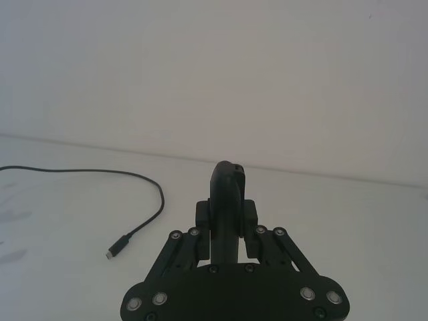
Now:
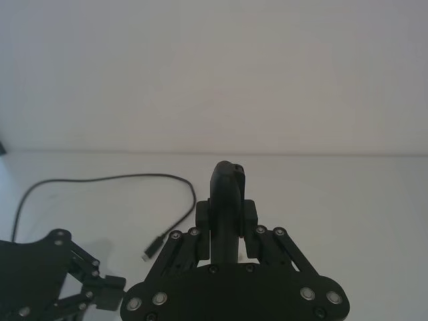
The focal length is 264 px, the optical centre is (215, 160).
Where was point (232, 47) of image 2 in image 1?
[215, 60]
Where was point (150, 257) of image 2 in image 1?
[114, 255]
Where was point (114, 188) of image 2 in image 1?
[81, 183]
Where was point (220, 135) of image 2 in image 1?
[194, 141]
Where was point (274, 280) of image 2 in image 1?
on the gripper
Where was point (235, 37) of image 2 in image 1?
[219, 50]
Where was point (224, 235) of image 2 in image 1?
moved
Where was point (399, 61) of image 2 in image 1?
[361, 96]
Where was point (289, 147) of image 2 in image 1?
[258, 160]
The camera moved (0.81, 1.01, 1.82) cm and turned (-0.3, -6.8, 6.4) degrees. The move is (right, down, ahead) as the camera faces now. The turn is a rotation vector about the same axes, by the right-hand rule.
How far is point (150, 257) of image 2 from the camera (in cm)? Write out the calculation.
Same point in image 1: (114, 255)
Lens distortion: small
Corrected for the turn = (114, 255) rotated by (0.3, 6.8, -6.4) degrees = (159, 259)
Disparity in x = 159 - 150 = 9 px, too small to triangulate
Depth ≈ 31.6 cm
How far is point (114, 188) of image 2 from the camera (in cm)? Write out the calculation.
Same point in image 1: (81, 183)
Lens distortion: small
Corrected for the turn = (81, 183) rotated by (0.3, 6.8, -6.4) degrees = (121, 193)
Disparity in x = 121 - 114 = 7 px, too small to triangulate
Depth ≈ 49.2 cm
